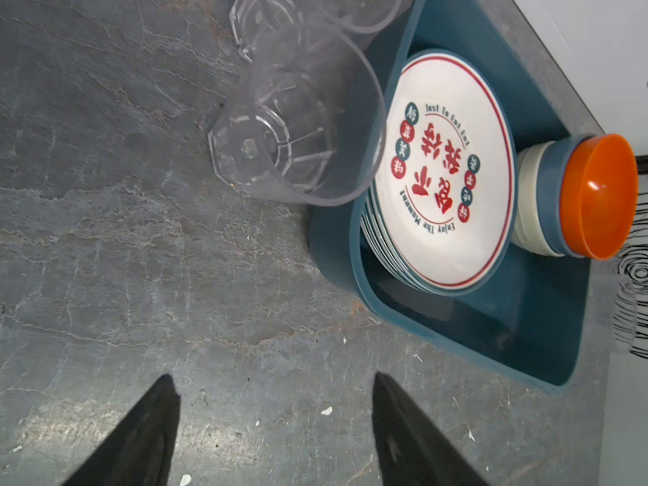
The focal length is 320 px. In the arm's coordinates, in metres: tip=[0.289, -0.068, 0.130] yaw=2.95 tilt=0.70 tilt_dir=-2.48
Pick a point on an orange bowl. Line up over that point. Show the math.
Orange bowl: pixel (599, 191)
Where the gripper would land: (176, 298)
Error right in the picture: about 0.409 m
Error up in the picture: about 0.075 m
Picture right, in the arm's axes = (cos(yaw), sin(yaw)) = (cos(2.95), sin(2.95)) = (-0.982, 0.190)
Picture up, in the arm's axes = (-sin(yaw), cos(yaw)) = (-0.190, -0.982)
Move = error right * picture right + error up * picture up = 0.409 * (-0.982, 0.190) + 0.075 * (-0.190, -0.982) = (-0.416, 0.004) m
Target = tip + move = (0.289, -0.068) + (-0.416, 0.004) = (-0.127, -0.064) m
Length of the move = sqrt((-0.416)^2 + 0.004^2) = 0.416 m
Lined up already (within 0.02 m)? 0.416 >= 0.02, so no
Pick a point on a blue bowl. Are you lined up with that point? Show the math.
Blue bowl: pixel (555, 158)
Where the gripper would land: (176, 298)
Error right in the picture: about 0.337 m
Error up in the picture: about 0.104 m
Picture right, in the arm's axes = (cos(yaw), sin(yaw)) = (cos(2.95), sin(2.95)) = (-0.982, 0.190)
Picture up, in the arm's axes = (-sin(yaw), cos(yaw)) = (-0.190, -0.982)
Move = error right * picture right + error up * picture up = 0.337 * (-0.982, 0.190) + 0.104 * (-0.190, -0.982) = (-0.351, -0.038) m
Target = tip + move = (0.289, -0.068) + (-0.351, -0.038) = (-0.062, -0.106) m
Length of the move = sqrt((-0.351)^2 + (-0.038)^2) = 0.353 m
Lined up (within 0.02 m)? 0.353 >= 0.02, so no
